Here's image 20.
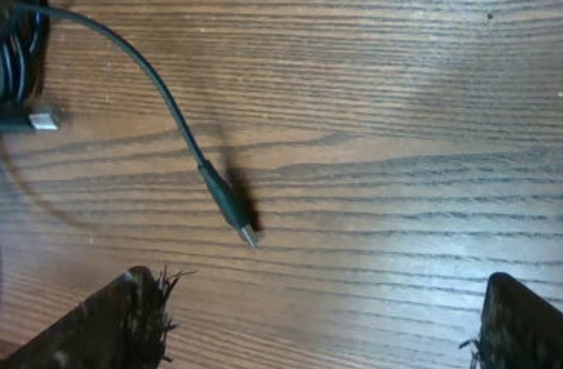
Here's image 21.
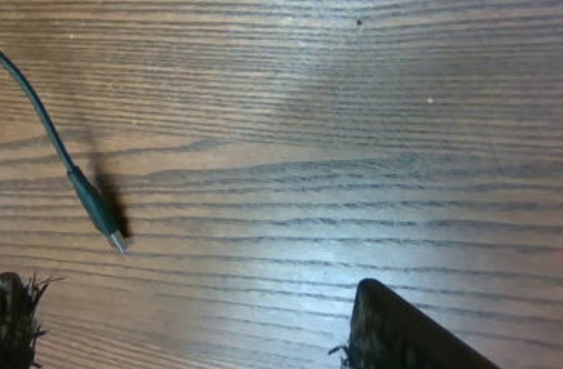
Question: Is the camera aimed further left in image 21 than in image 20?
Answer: No

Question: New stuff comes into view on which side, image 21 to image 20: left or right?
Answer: Left

